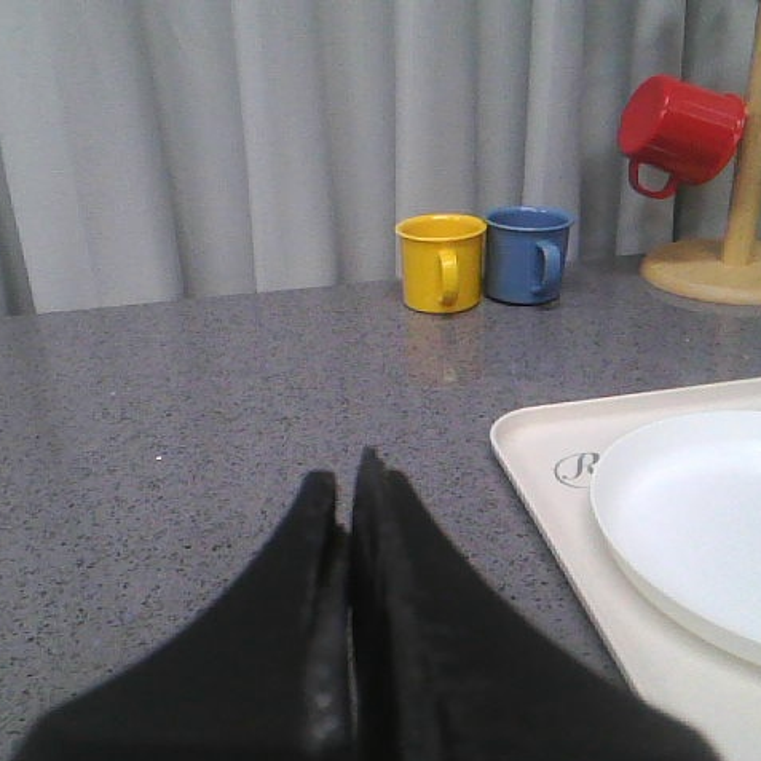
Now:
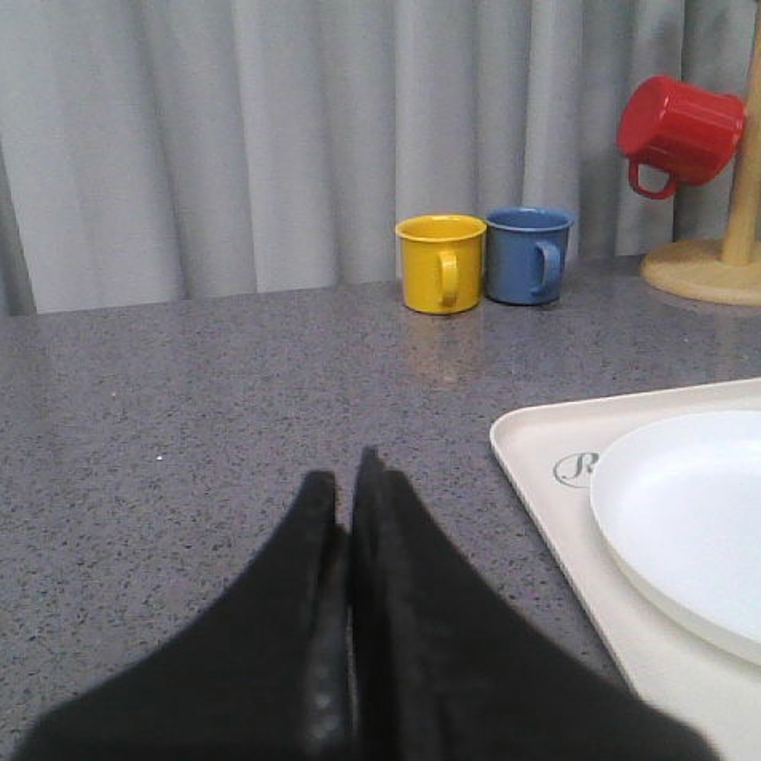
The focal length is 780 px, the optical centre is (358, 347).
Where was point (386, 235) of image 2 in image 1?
[386, 235]
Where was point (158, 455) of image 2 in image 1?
[158, 455]
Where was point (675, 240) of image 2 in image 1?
[676, 239]
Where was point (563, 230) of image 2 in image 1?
[564, 229]
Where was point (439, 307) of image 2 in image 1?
[439, 306]
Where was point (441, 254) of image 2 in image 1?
[440, 253]
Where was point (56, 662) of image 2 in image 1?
[55, 663]
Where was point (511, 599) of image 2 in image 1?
[511, 599]
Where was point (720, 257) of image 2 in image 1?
[721, 257]
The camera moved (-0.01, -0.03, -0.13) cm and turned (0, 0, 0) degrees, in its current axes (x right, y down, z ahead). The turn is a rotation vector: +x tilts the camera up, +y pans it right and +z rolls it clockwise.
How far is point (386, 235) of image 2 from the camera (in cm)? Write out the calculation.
In image 1: (386, 235)
Lens distortion: small
Corrected for the turn = (386, 235) rotated by (0, 0, 0) degrees = (386, 235)
Shift in x = 386 − 386 = 0 px, too small to triangulate
Depth by eye ≈ 74.7 cm
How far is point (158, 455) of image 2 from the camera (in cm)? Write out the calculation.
In image 1: (158, 455)
Lens distortion: small
Corrected for the turn = (158, 455) rotated by (0, 0, 0) degrees = (158, 455)
Shift in x = 158 − 158 = 0 px, too small to triangulate
Depth by eye ≈ 47.5 cm
